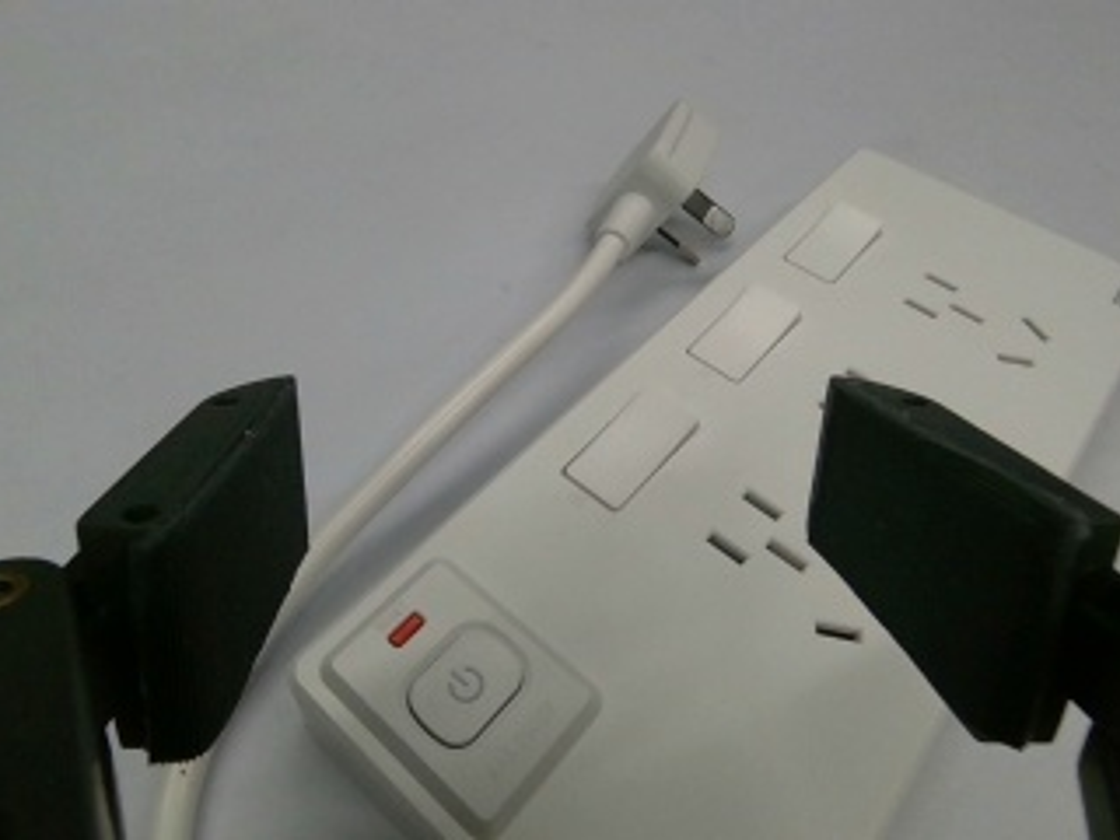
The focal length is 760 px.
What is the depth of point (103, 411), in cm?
18.6
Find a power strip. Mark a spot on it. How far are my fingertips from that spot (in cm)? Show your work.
Where the fingertips would meet: pixel (579, 434), depth ≈ 11.2 cm
Power strip: pixel (617, 673), depth ≈ 12.7 cm
Forward = object depth − fingertip depth = 12.7 − 11.2 = 1.5 cm
Right of the fingertips ≈ 0.8 cm
Down from the fingertips ≈ 4.0 cm
Distance = √(forward² + right² + down²) = √(1.5² + 0.8² + 4.0²) = 4.3 cm
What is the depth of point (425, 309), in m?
0.210
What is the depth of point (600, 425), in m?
0.158
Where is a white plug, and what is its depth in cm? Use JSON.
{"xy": [652, 187], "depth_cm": 20.1}
